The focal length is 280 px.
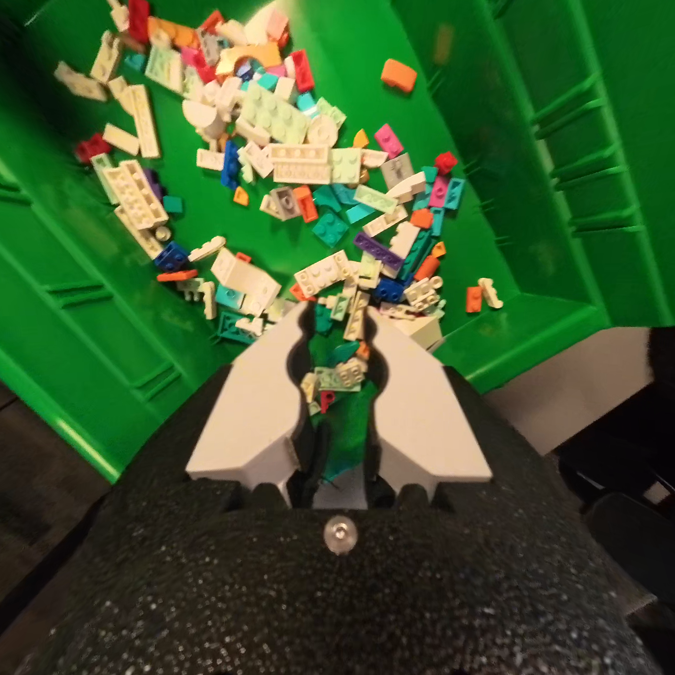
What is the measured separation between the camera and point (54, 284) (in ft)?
0.356

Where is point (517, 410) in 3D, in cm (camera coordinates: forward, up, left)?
(21.4, -5.5, -13.6)

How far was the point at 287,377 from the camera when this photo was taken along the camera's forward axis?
89mm

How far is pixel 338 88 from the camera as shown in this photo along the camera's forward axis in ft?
0.502

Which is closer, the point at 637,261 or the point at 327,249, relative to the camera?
the point at 637,261

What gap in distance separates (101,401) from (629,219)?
0.683 feet

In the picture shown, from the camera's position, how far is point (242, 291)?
0.550ft

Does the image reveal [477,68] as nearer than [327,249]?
Yes

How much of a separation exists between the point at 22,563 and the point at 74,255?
1881 millimetres

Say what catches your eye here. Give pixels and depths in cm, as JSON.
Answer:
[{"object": "green plastic bin", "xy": [475, 146], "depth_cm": 15.0}]

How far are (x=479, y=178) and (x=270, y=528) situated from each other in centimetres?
19.1

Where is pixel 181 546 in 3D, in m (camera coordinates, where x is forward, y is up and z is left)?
(0.048, -0.036, 0.027)

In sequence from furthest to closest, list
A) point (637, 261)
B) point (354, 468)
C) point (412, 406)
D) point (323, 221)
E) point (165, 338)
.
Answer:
point (354, 468) > point (323, 221) > point (165, 338) > point (637, 261) > point (412, 406)

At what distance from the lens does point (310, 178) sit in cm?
15.4

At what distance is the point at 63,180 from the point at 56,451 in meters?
1.371

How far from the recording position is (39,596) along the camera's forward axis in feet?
3.614

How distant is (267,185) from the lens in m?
0.164

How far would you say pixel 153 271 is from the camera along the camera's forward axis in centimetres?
16.5
